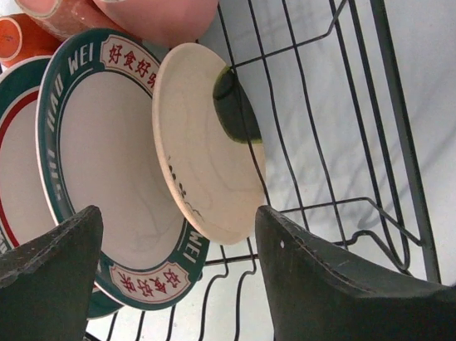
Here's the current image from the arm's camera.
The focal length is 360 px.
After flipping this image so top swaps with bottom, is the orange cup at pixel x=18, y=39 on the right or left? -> left
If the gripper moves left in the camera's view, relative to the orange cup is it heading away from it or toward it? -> toward it
